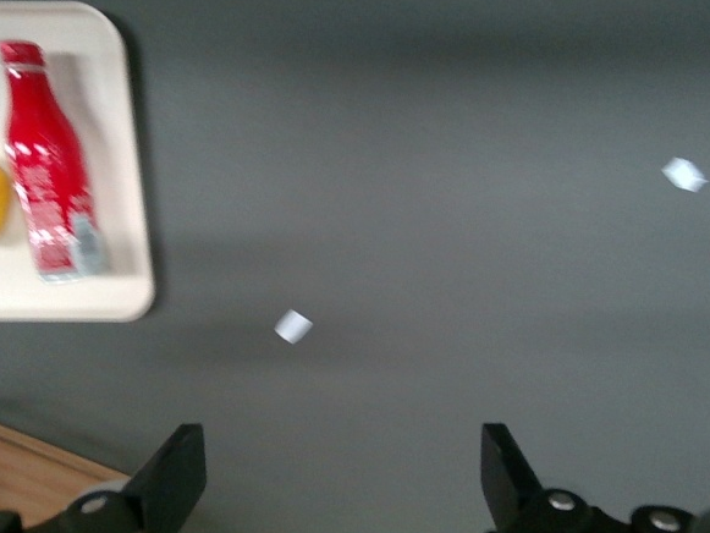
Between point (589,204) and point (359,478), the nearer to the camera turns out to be point (589,204).
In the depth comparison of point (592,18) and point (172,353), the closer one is point (592,18).
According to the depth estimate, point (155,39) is 398 mm from the camera.
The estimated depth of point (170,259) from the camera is 441 mm.
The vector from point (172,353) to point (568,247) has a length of 390 mm.
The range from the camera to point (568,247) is 428 mm.
